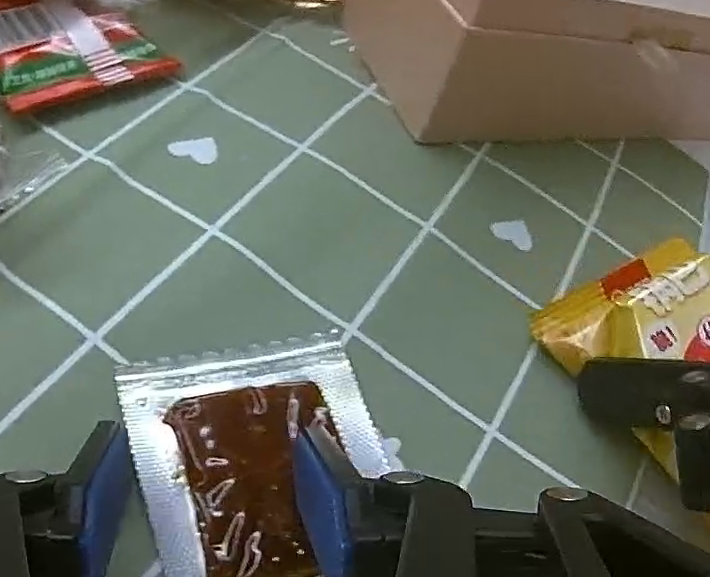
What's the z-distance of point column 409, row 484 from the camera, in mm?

Maybe 107 mm.

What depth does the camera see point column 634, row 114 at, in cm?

I'd estimate 30.2 cm.

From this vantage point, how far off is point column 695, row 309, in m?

It's roughly 0.206 m from the lens.

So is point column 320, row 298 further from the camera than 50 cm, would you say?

No.

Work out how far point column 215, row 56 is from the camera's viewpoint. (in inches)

10.4 in or so.

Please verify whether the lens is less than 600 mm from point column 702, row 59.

Yes.

